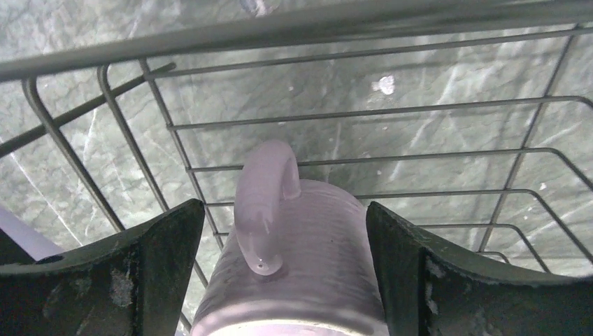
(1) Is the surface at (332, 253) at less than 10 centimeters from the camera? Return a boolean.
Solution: False
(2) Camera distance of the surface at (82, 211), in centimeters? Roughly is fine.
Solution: Around 25 centimeters
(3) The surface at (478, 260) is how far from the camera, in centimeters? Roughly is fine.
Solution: Around 8 centimeters
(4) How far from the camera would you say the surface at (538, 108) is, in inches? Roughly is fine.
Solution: Around 7 inches
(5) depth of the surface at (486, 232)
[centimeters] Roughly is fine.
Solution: Around 23 centimeters
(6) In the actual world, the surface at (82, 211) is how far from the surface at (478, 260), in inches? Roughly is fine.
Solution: Around 11 inches
